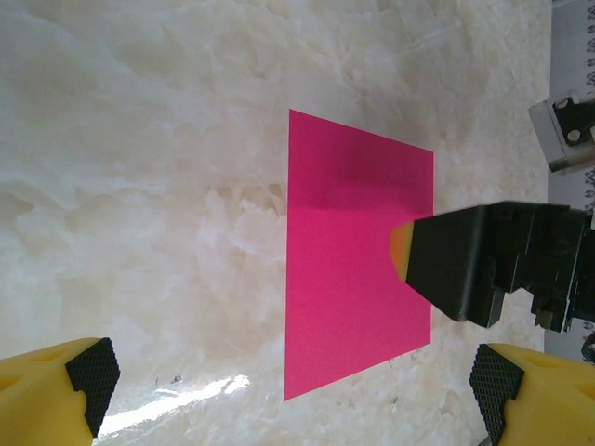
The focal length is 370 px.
**Question:** would 260mm of forward travel leave the gripper short of the pink paper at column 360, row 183
**Answer:** No

**Question:** L/R offset to the pink paper from the tips?
**Answer:** Right by 51mm

